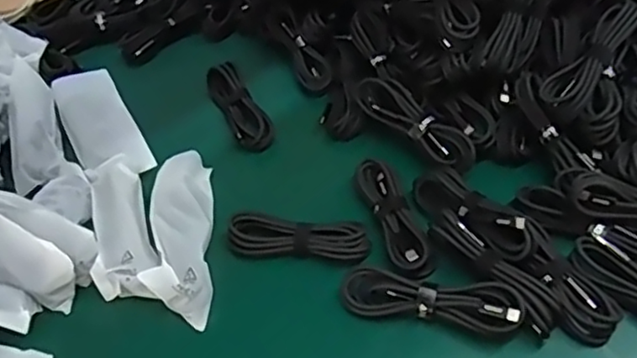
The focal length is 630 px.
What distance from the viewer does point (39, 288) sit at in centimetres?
47.8

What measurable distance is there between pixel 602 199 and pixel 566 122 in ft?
0.236

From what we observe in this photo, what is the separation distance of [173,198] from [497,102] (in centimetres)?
28.7

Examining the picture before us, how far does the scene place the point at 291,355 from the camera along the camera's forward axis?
17.88 inches

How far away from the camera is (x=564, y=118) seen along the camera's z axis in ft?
1.625

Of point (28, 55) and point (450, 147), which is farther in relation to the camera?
point (28, 55)

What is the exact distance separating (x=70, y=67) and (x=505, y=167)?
45.7cm

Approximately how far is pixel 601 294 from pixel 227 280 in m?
0.271

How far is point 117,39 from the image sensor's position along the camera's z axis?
0.694m

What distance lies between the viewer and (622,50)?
51.8cm

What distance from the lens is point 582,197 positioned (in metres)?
0.459

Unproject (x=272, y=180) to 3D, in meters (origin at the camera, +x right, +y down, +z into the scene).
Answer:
(-0.043, 0.001, 0.593)

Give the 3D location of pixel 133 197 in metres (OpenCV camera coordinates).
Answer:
(-0.155, 0.016, 0.529)

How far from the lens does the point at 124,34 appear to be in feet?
2.279

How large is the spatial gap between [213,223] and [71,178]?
0.451ft

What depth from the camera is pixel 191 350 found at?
0.466 metres

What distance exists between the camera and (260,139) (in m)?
0.577

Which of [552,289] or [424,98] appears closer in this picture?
[552,289]

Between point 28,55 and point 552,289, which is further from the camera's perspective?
point 28,55

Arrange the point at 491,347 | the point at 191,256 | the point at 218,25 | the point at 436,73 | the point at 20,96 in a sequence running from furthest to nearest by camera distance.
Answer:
the point at 218,25 > the point at 20,96 > the point at 436,73 > the point at 191,256 > the point at 491,347

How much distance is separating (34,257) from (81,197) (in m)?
0.076

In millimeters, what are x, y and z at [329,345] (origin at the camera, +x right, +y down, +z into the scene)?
(8, 120, 453)

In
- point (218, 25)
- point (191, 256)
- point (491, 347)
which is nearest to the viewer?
point (491, 347)
